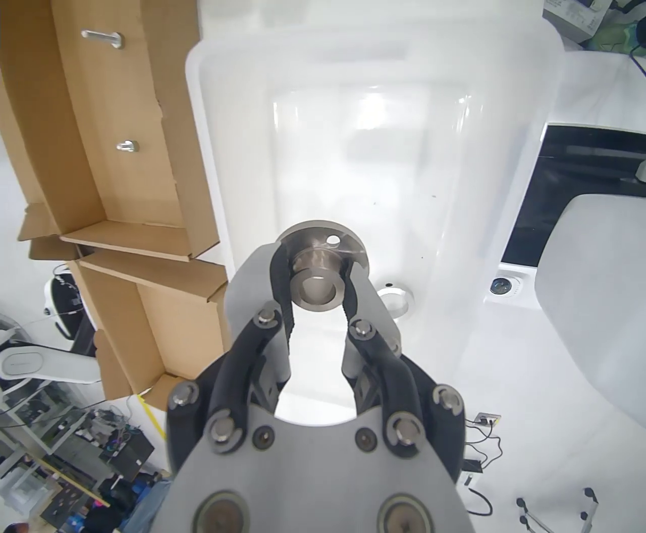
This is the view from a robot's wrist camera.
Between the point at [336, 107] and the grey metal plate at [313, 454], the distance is 24.2 cm.
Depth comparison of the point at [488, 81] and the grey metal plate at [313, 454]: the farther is the point at [488, 81].
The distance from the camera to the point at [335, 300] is 12.9 cm.
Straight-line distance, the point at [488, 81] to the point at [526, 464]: 226.4 cm.
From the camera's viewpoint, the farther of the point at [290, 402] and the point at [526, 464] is the point at [526, 464].
